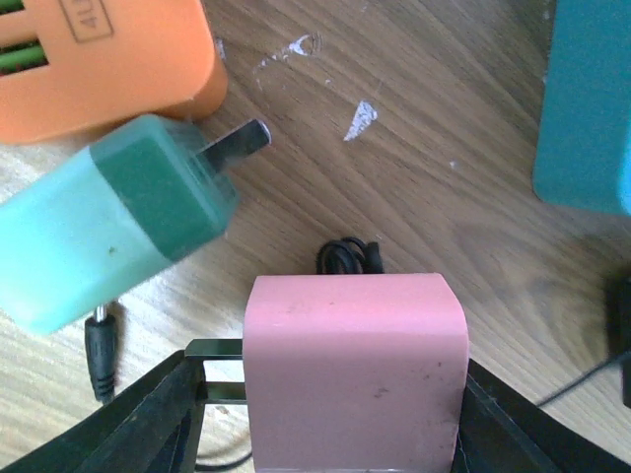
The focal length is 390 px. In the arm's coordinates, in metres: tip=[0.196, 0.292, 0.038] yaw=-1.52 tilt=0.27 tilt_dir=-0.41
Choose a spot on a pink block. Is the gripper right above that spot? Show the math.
Pink block: at (355, 355)
Going straight down, the gripper lands at: (319, 370)
Offset right in the picture ≈ 0.005 m
Offset up in the picture ≈ 0.016 m
Picture right, in the arm's axes = (cos(yaw), sin(yaw)) = (cos(-1.52), sin(-1.52)) = (0.051, -0.999)
Picture up, in the arm's axes = (-sin(yaw), cos(yaw)) = (0.999, 0.051)
Move = offset right × picture right + offset up × picture up = 0.005 × (0.051, -0.999) + 0.016 × (0.999, 0.051) = (0.016, -0.004) m
Target = tip + move = (0.196, 0.292) + (0.016, -0.004) = (0.212, 0.288) m
Length of the move = √(0.016² + (-0.004)²) = 0.016 m
Lined up (within 0.02 m)? 0.016 < 0.02, so yes
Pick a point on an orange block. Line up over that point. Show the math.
Orange block: at (108, 59)
Going straight down, the gripper lands at: (319, 370)
Offset right in the picture ≈ -0.039 m
Offset up in the picture ≈ 0.070 m
Picture right, in the arm's axes = (cos(yaw), sin(yaw)) = (cos(-1.52), sin(-1.52)) = (0.051, -0.999)
Picture up, in the arm's axes = (-sin(yaw), cos(yaw)) = (0.999, 0.051)
Move = offset right × picture right + offset up × picture up = -0.039 × (0.051, -0.999) + 0.070 × (0.999, 0.051) = (0.068, 0.043) m
Target = tip + move = (0.196, 0.292) + (0.068, 0.043) = (0.264, 0.335) m
Length of the move = √(0.068² + 0.043²) = 0.080 m
Lined up to begin with (within 0.02 m)? 0.080 ≥ 0.02, so no
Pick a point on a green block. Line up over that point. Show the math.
Green block: at (108, 227)
Going straight down, the gripper lands at: (319, 370)
Offset right in the picture ≈ -0.039 m
Offset up in the picture ≈ 0.040 m
Picture right, in the arm's axes = (cos(yaw), sin(yaw)) = (cos(-1.52), sin(-1.52)) = (0.051, -0.999)
Picture up, in the arm's axes = (-sin(yaw), cos(yaw)) = (0.999, 0.051)
Move = offset right × picture right + offset up × picture up = -0.039 × (0.051, -0.999) + 0.040 × (0.999, 0.051) = (0.038, 0.041) m
Target = tip + move = (0.196, 0.292) + (0.038, 0.041) = (0.234, 0.333) m
Length of the move = √(0.038² + 0.041²) = 0.056 m
Lined up to begin with (within 0.02 m)? 0.056 ≥ 0.02, so no
